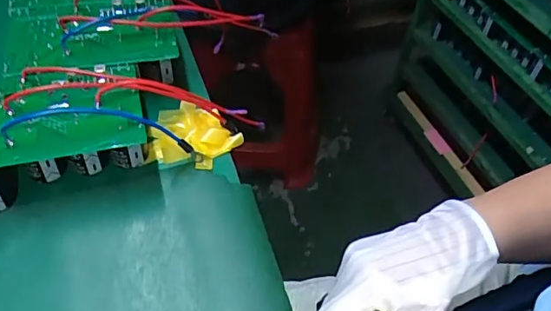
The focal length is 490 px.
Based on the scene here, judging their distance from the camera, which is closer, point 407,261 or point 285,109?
point 407,261

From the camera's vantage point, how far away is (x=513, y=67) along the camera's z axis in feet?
3.223

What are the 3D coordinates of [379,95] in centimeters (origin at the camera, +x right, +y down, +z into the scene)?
(31.3, -17.9, 146.8)

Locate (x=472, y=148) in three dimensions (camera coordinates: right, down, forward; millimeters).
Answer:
(474, -16, 1171)

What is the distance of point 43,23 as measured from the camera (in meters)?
0.500

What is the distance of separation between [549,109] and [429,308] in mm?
761

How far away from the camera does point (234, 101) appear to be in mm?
1205

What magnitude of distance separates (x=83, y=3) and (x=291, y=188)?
856 mm

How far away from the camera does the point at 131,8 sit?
0.519m

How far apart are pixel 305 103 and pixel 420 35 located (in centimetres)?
36.4

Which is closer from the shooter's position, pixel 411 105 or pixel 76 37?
pixel 76 37

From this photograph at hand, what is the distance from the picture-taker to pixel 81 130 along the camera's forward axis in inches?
16.04

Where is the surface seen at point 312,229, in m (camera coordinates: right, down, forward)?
(0.096, 0.190, 1.261)

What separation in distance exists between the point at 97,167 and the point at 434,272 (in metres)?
0.295

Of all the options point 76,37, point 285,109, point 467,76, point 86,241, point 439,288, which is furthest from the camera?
point 285,109

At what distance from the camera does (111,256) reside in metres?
0.396

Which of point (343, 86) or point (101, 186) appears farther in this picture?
point (343, 86)

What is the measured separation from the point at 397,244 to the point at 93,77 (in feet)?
0.983

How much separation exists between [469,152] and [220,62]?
24.52 inches

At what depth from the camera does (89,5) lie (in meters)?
0.518

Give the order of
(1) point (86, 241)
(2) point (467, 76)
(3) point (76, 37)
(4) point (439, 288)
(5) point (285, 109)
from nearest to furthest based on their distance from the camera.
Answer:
(4) point (439, 288), (1) point (86, 241), (3) point (76, 37), (2) point (467, 76), (5) point (285, 109)

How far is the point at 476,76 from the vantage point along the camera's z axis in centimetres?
117.0

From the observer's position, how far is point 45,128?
408 mm
